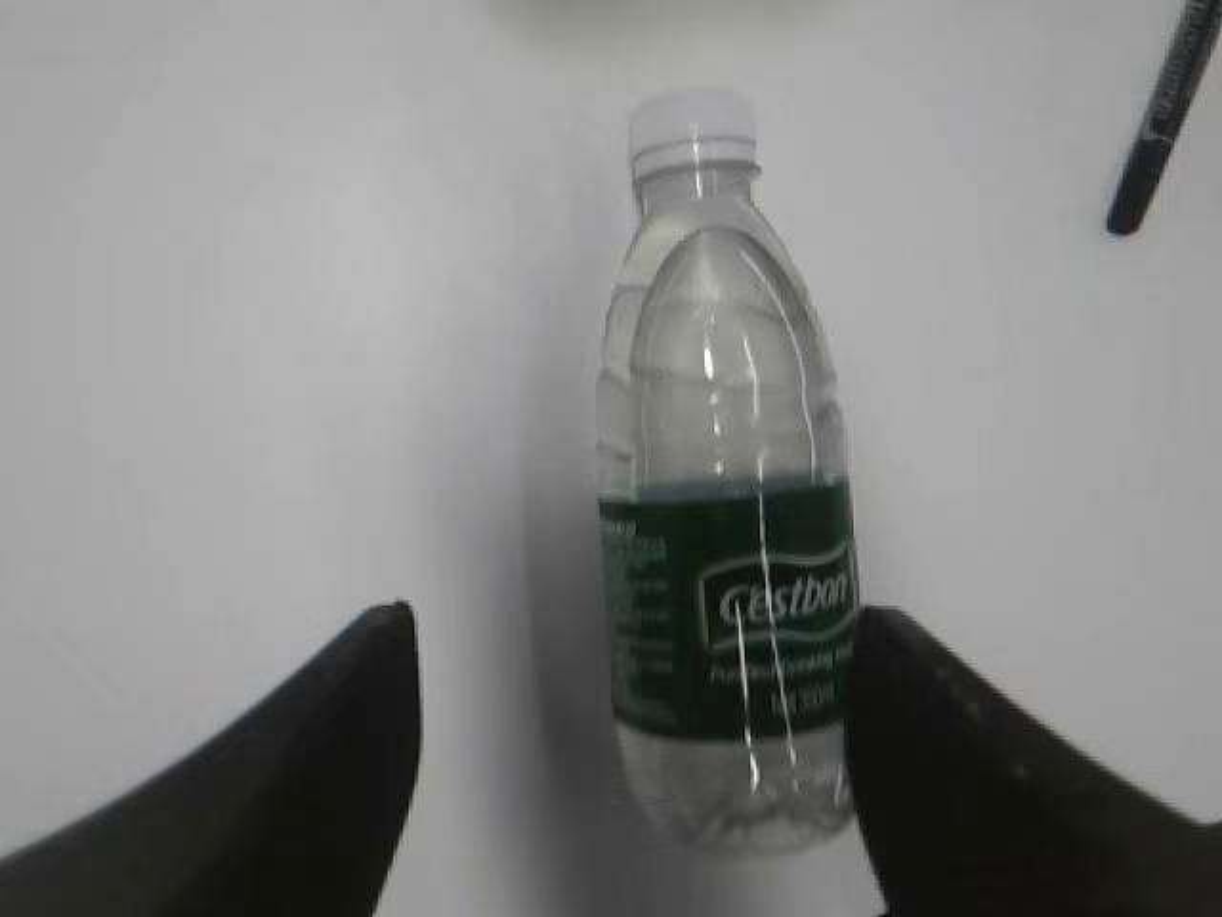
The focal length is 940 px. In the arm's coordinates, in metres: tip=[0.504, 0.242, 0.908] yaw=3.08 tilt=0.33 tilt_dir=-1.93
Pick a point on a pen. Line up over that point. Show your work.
Pen: at (1159, 121)
Going straight down, the gripper lands at: (572, 515)
Offset right in the picture ≈ 0.163 m
Offset up in the picture ≈ 0.111 m
Picture right, in the arm's axes = (cos(yaw), sin(yaw)) = (cos(3.08), sin(3.08)) = (-0.998, 0.062)
Picture up, in the arm's axes = (-sin(yaw), cos(yaw)) = (-0.062, -0.998)
Move = offset right * picture right + offset up * picture up = 0.163 * (-0.998, 0.062) + 0.111 * (-0.062, -0.998) = (-0.170, -0.101) m
Goal = tip + move = (0.504, 0.242) + (-0.170, -0.101) = (0.334, 0.141) m
Distance to move = sqrt((-0.170)^2 + (-0.101)^2) = 0.198 m
Lined up before moving (within 0.02 m)? 0.198 >= 0.02, so no
